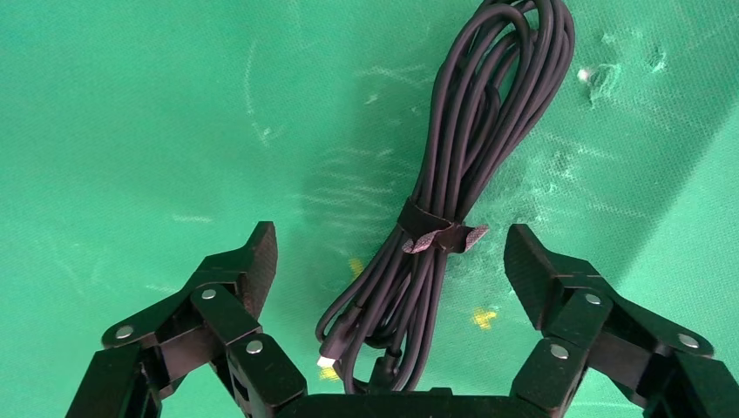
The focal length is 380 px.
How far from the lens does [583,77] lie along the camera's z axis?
0.462 ft

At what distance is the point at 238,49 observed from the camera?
0.147 metres

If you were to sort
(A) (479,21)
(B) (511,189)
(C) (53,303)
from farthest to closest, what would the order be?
(C) (53,303)
(B) (511,189)
(A) (479,21)

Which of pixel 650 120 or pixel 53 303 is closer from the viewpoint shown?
pixel 650 120

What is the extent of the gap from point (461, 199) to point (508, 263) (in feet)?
0.108

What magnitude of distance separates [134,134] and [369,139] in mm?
102

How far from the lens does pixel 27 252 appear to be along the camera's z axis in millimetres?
189

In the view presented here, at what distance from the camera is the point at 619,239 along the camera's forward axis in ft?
0.530

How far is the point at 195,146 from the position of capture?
162 mm

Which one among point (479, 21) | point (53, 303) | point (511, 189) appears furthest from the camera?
point (53, 303)

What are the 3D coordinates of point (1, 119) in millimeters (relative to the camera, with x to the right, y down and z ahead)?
(-162, -41, 165)

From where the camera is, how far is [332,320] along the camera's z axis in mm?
174

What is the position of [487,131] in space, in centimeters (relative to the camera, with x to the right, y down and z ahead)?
(4.3, -3.0, 13.9)

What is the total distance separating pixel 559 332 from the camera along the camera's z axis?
92 millimetres

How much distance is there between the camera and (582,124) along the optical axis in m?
0.147

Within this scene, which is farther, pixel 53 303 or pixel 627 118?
pixel 53 303

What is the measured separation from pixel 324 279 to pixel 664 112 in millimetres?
155

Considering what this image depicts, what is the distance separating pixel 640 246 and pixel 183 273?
210mm

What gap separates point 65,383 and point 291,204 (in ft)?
0.602

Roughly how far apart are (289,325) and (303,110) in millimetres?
106

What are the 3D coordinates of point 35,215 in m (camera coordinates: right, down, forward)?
(-0.161, 0.001, 0.181)

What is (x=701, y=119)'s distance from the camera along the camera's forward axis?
0.143 meters
